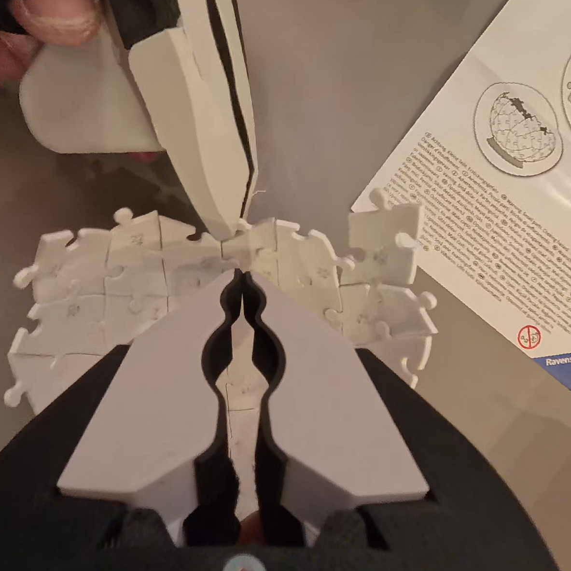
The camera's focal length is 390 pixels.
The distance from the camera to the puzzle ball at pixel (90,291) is 131mm.
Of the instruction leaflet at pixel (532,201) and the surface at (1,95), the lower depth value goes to the surface at (1,95).
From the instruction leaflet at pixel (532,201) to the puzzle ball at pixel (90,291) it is 213mm.
